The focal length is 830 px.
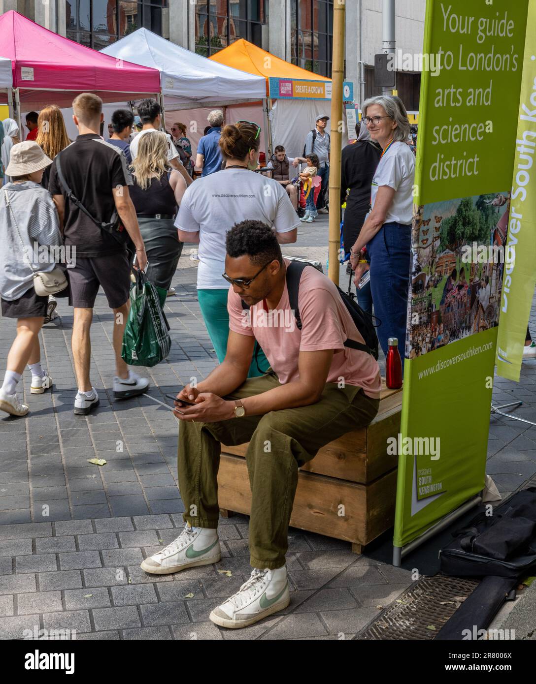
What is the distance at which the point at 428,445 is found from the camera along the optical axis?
3686mm

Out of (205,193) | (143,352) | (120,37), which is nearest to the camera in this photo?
(205,193)

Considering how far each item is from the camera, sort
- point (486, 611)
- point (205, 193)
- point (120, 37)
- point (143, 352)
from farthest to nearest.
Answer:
1. point (120, 37)
2. point (143, 352)
3. point (205, 193)
4. point (486, 611)

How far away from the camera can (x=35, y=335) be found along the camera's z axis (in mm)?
5844

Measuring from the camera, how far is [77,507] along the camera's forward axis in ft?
14.3

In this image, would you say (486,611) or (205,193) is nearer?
(486,611)

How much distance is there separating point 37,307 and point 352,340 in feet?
9.37

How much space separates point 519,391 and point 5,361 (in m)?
4.26

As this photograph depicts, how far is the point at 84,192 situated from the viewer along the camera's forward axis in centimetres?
576

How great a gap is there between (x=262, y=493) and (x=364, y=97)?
35.9 meters

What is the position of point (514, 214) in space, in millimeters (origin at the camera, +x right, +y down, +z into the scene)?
(1464, -759, 4930)

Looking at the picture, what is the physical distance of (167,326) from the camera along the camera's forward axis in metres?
6.07

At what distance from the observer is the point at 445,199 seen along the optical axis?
341 centimetres

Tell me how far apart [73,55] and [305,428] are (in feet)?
33.7

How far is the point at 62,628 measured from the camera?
3197 mm

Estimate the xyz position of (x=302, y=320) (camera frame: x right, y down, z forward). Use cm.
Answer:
(15, -9, 350)

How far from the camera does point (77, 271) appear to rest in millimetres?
5828

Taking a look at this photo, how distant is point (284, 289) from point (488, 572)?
1.49 m

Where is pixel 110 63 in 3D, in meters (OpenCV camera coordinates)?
(-2.38, -4.21, 12.54)

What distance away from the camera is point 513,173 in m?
4.15

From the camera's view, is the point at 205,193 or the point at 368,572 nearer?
the point at 368,572

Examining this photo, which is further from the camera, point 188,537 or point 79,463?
point 79,463

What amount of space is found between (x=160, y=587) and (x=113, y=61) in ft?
35.2
